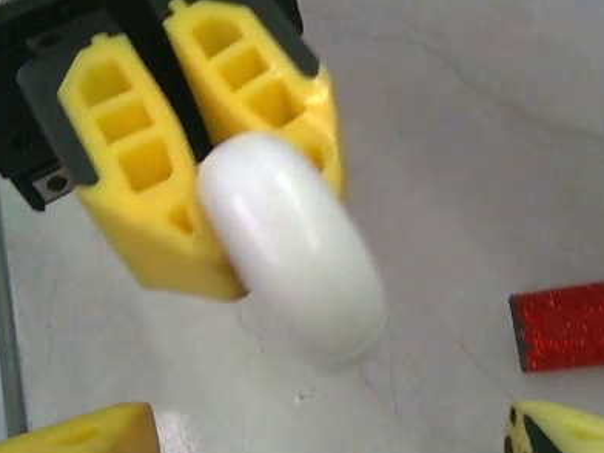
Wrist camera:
What's the distance to pixel (162, 271) from the camera position?
[A] 8.4cm
[B] 13.1cm

[B] 13.1cm

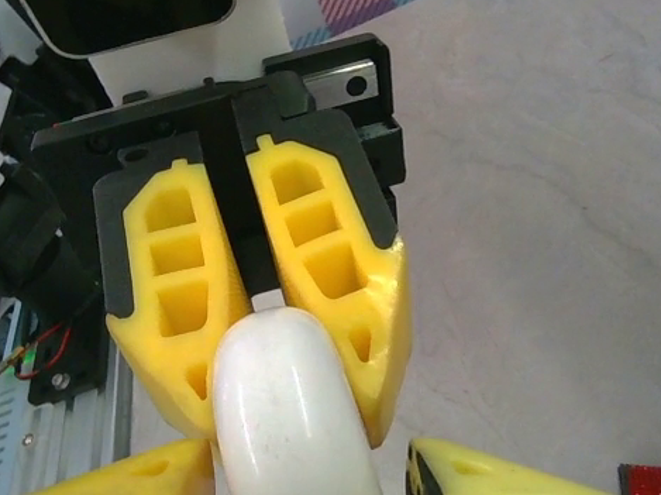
What's the distance to pixel (384, 405) from the camera position?
[A] 9.7cm
[B] 4.4cm
[C] 6.5cm
[D] 3.0cm

[A] 9.7cm

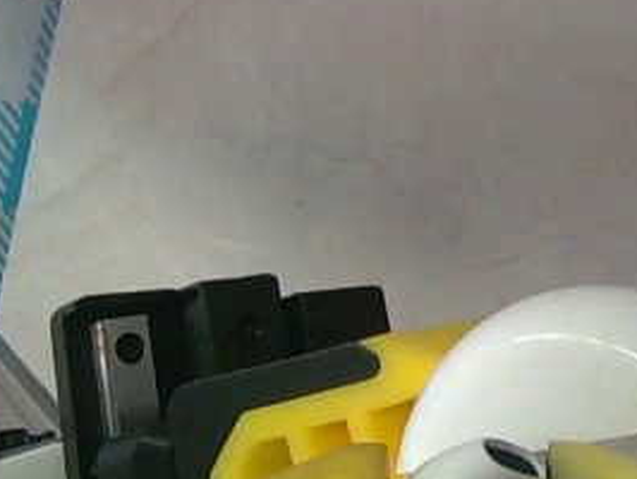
What's the distance to pixel (149, 439) from the camera position?
[A] 16.3cm
[B] 9.5cm

[A] 16.3cm

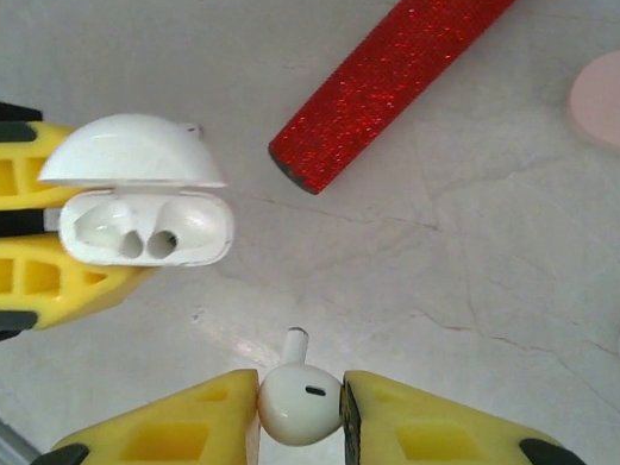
What's the distance to pixel (60, 169) from the camera position?
[A] 10.8cm
[B] 7.5cm

[A] 10.8cm

